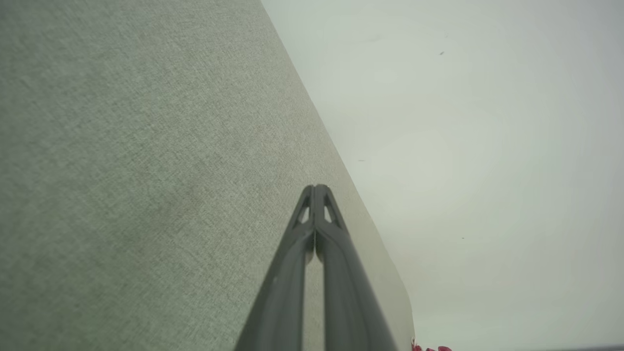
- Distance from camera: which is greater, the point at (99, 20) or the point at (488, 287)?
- the point at (488, 287)
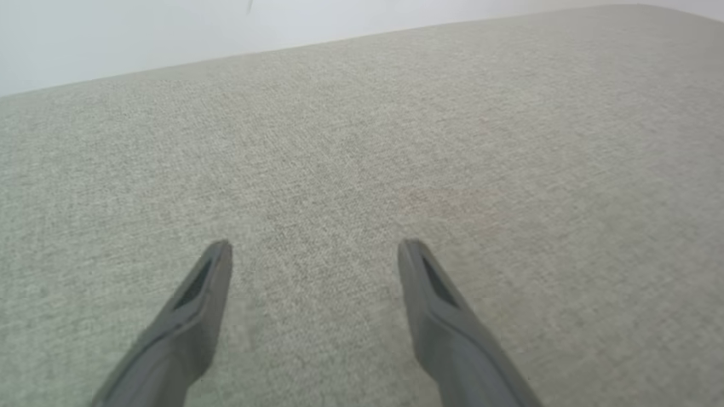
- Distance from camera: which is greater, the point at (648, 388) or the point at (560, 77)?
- the point at (560, 77)
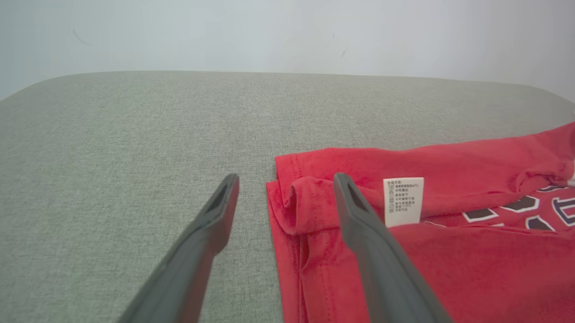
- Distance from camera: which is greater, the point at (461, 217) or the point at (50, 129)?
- the point at (50, 129)
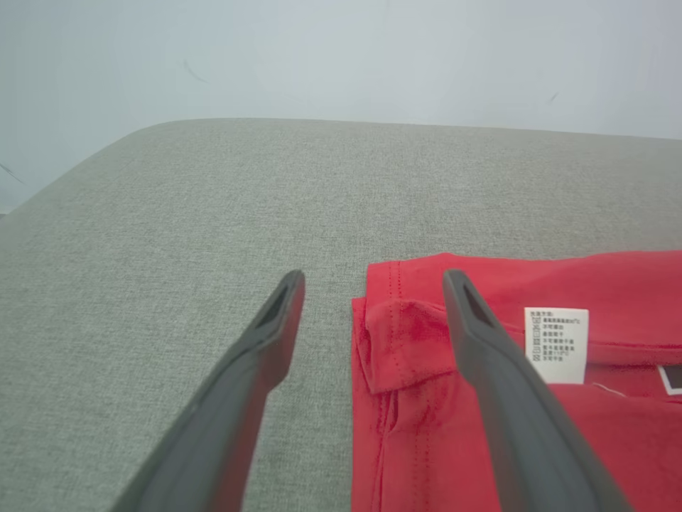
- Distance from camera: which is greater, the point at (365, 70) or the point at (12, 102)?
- the point at (12, 102)
